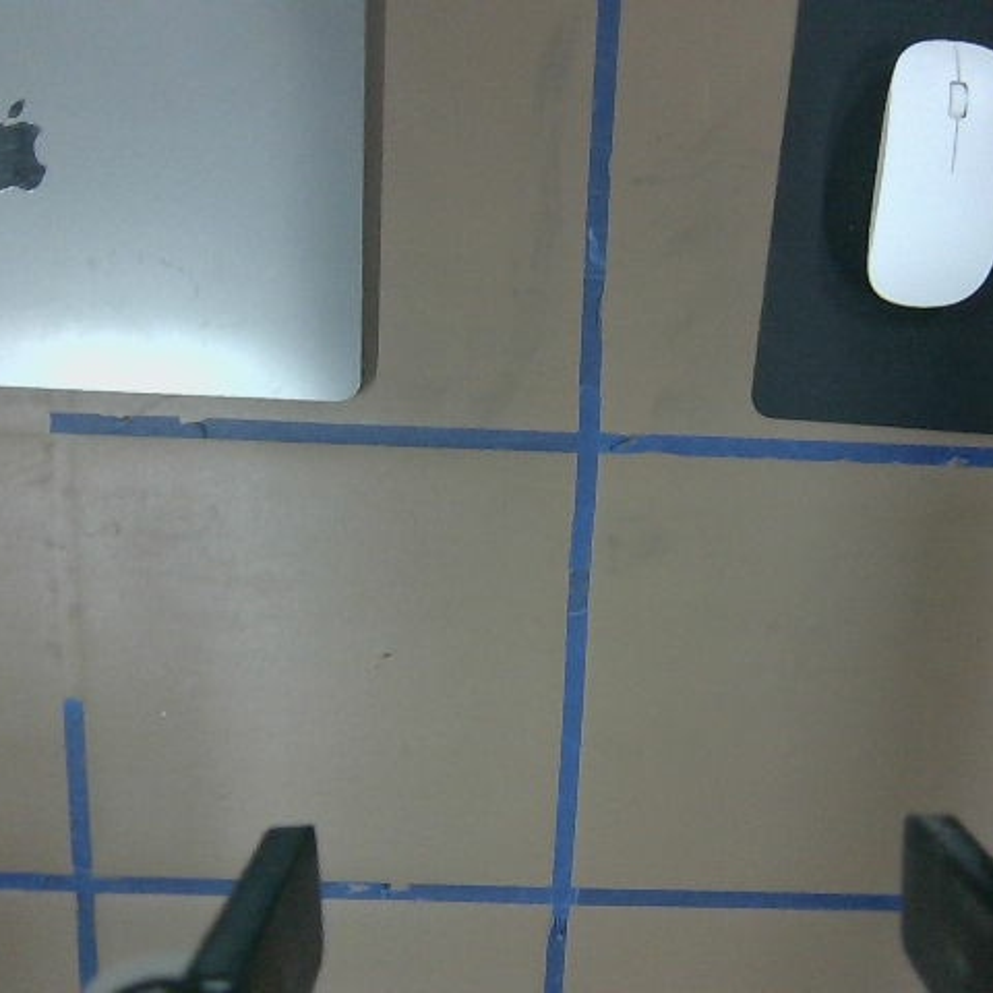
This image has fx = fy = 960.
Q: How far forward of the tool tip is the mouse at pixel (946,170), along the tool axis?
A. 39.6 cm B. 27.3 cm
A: B
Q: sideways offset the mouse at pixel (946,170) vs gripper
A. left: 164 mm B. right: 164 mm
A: B
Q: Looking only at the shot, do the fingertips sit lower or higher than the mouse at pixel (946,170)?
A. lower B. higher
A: A
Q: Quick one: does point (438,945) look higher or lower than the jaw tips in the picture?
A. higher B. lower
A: B
